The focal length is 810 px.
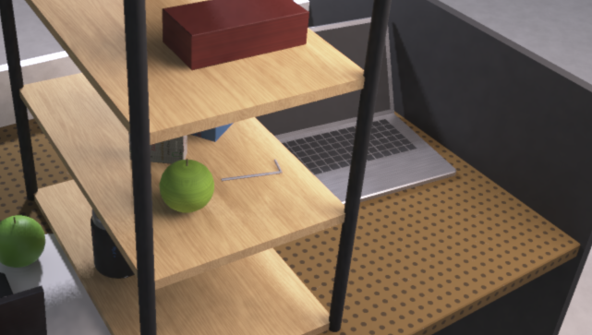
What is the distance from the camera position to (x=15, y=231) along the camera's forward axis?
1182 millimetres

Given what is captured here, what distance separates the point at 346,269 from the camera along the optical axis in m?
1.092

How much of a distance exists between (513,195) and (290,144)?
1.377 ft

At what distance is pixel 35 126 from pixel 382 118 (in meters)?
0.675

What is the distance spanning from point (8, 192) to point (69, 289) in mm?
267

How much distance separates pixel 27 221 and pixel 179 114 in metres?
0.485

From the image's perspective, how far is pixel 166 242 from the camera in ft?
3.185

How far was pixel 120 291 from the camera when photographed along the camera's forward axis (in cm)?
117.8

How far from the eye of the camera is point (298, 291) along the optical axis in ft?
3.954

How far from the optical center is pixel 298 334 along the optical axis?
113.6 centimetres

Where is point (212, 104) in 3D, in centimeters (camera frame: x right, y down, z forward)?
(-8.8, -6.6, 85.1)

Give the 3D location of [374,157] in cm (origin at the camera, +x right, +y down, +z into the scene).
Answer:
(14.7, -1.9, 151.1)

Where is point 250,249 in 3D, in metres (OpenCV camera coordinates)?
(-0.055, 0.099, 0.978)

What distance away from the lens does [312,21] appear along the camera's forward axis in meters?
1.823

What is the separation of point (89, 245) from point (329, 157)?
477 millimetres

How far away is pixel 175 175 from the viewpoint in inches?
38.70

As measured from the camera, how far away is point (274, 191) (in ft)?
3.504
